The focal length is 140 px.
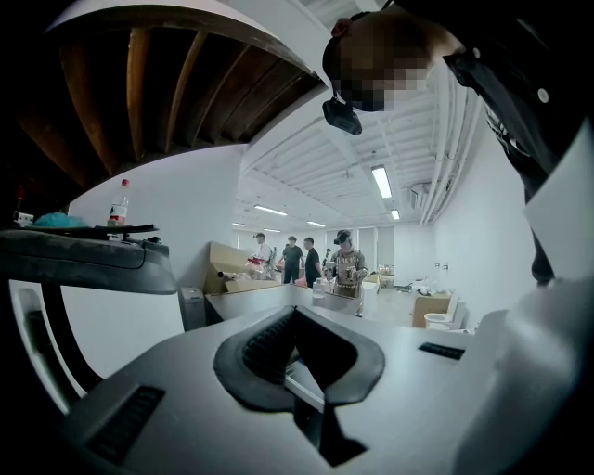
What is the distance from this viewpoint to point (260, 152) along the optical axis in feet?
5.451

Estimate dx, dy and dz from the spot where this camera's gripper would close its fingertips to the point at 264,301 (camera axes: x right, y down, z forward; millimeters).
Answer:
(-140, 239, 488)

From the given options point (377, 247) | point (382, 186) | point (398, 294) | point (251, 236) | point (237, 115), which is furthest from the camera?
point (251, 236)

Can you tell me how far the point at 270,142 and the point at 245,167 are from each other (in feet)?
2.380

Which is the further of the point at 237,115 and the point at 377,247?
the point at 377,247

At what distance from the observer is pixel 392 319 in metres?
2.379

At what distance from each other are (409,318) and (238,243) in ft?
19.514

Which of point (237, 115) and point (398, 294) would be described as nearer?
point (237, 115)

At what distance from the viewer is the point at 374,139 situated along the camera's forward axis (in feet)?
4.990

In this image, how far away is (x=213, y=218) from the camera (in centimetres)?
143.9

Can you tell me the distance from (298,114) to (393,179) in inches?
92.26

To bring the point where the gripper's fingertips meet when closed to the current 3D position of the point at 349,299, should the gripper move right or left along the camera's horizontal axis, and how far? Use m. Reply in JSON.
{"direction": "right", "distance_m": 0.281}

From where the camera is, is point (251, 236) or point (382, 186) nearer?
point (382, 186)

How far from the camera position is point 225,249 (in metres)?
1.522

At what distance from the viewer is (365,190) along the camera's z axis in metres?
3.078

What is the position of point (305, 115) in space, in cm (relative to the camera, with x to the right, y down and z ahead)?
(11.3, -117.7, 107.9)

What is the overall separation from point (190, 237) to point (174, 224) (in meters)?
0.217

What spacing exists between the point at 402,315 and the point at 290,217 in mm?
4389

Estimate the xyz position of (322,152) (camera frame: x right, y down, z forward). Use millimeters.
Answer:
(444, -1339, 1955)

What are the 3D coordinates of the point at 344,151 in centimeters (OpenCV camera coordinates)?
(66.6, -113.8, 160.1)

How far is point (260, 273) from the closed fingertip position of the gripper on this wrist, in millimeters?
1139

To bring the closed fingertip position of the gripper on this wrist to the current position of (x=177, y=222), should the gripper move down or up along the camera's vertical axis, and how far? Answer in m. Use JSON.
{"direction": "up", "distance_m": 0.210}

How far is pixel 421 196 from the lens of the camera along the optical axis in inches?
96.11

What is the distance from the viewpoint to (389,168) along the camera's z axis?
2019 millimetres

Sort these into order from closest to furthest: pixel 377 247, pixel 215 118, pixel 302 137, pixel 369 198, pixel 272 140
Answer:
pixel 215 118 → pixel 272 140 → pixel 302 137 → pixel 369 198 → pixel 377 247

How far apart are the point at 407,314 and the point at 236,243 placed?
19.672 feet

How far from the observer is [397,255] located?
4.435 m
